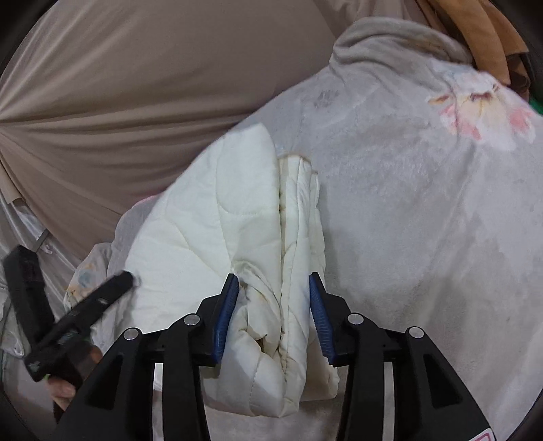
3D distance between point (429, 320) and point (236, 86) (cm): 59
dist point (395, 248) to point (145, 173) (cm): 71
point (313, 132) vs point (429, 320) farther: point (313, 132)
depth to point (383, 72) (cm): 28
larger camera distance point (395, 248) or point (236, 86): point (236, 86)
